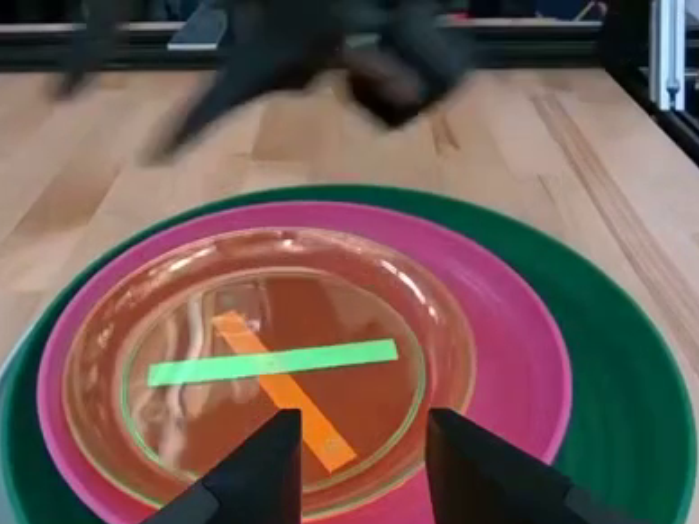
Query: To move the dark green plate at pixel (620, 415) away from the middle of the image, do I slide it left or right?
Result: right
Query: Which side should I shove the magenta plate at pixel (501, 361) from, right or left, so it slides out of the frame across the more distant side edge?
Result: right
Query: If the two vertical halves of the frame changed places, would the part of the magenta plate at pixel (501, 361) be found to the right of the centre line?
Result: no
